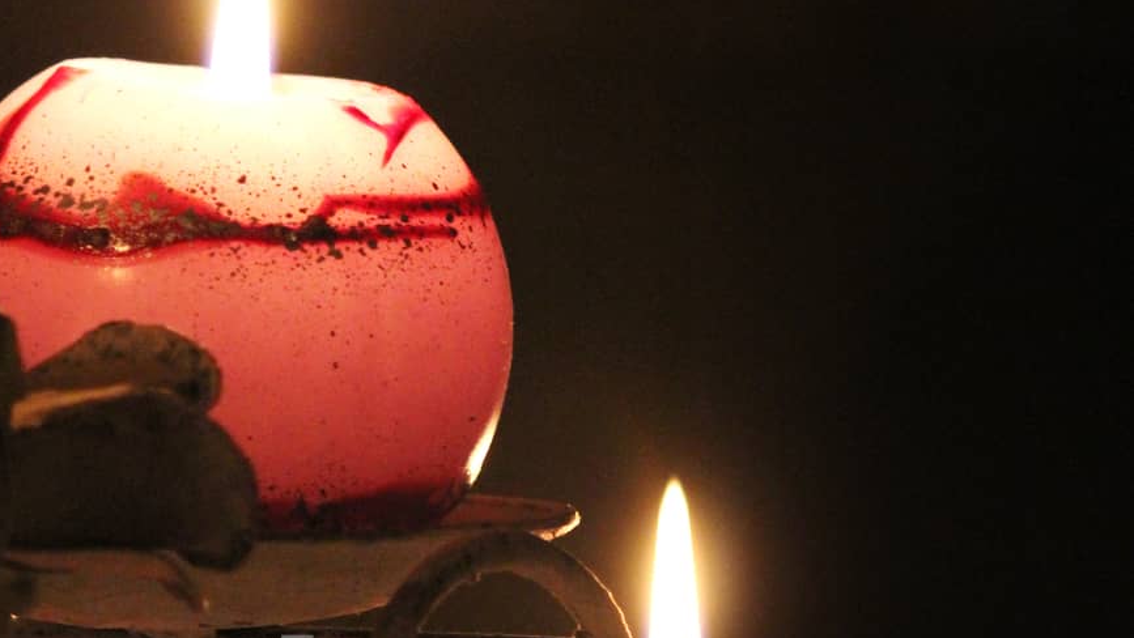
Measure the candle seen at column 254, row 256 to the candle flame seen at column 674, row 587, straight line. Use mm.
116
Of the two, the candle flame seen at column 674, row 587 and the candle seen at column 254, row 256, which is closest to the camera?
candle
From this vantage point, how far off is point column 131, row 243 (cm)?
43.6
